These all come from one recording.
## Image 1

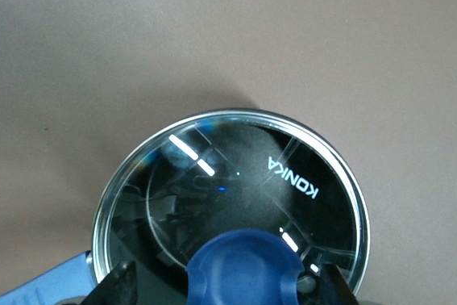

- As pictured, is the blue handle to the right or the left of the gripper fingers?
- Left
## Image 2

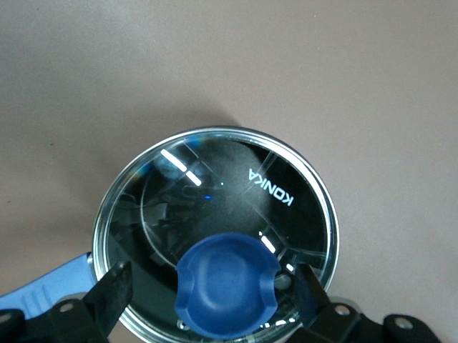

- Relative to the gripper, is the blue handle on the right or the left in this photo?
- Left
